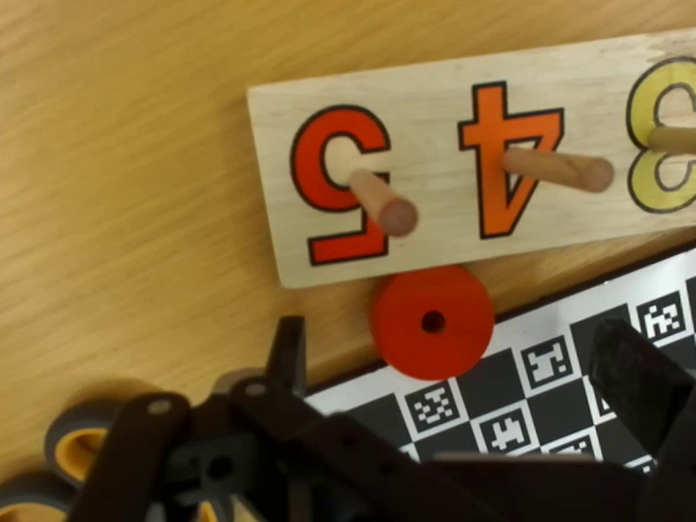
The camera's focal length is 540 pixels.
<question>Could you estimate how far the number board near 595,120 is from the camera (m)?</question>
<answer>0.141m</answer>
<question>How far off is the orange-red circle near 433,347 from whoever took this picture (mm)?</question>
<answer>158mm</answer>
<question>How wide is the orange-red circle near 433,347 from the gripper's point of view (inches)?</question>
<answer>1.4in</answer>
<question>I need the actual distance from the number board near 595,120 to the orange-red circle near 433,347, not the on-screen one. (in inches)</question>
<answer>3.0in</answer>
